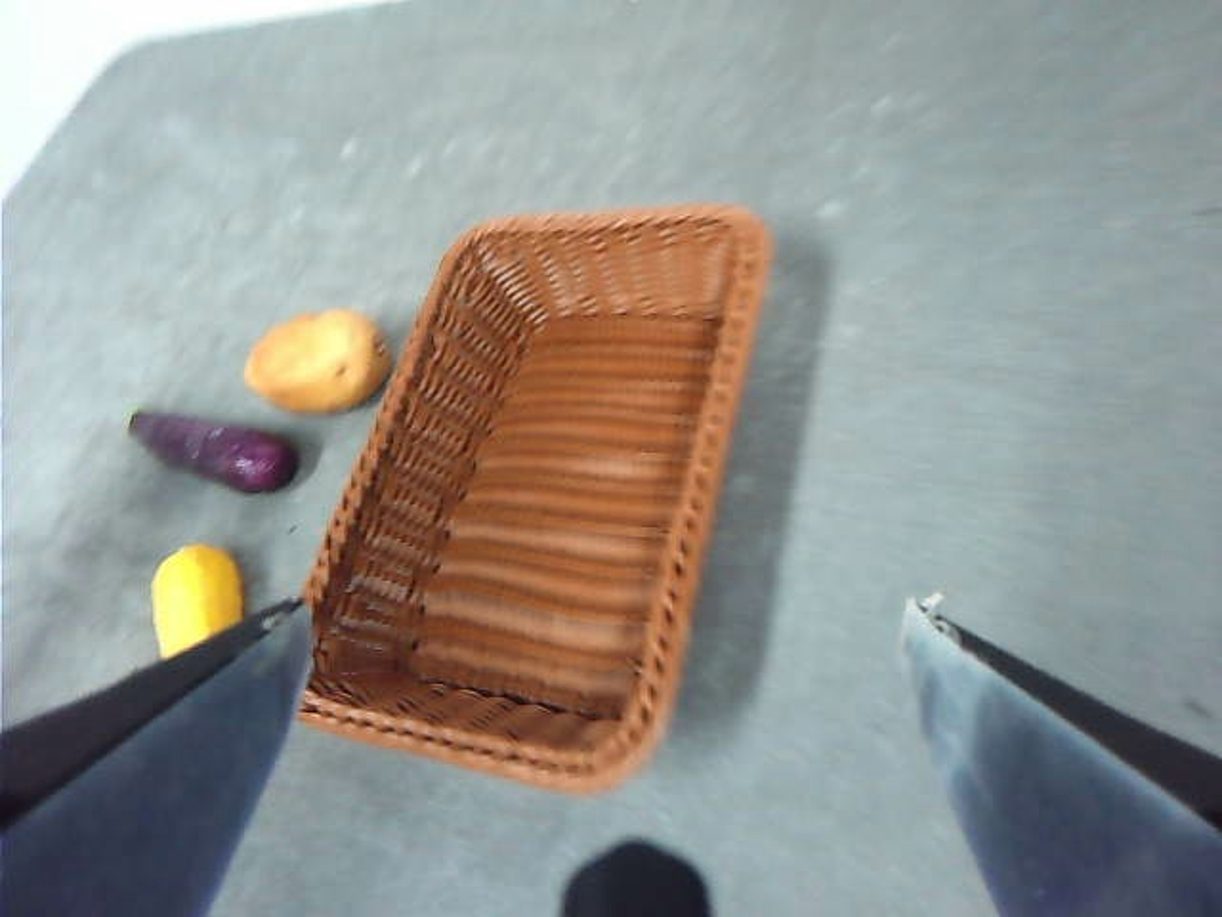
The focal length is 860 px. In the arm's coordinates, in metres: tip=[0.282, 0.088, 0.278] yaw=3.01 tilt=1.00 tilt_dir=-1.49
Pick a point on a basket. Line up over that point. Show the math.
Basket: pixel (556, 486)
Spot straight below the gripper: (829, 876)
Error right in the image ≈ -0.119 m
Error up in the image ≈ 0.193 m
Image right, in the arm's axes = (cos(yaw), sin(yaw)) = (cos(3.01), sin(3.01)) = (-0.991, 0.131)
Image up, in the arm's axes = (-sin(yaw), cos(yaw)) = (-0.131, -0.991)
Move = error right · image right + error up · image up = -0.119 · (-0.991, 0.131) + 0.193 · (-0.131, -0.991) = (0.093, -0.207) m
Goal = tip + move = (0.282, 0.088) + (0.093, -0.207) = (0.375, -0.119) m
Length of the move = √(0.093² + (-0.207)²) = 0.227 m
Lined up to begin with (within 0.02 m)? 0.227 ≥ 0.02, so no
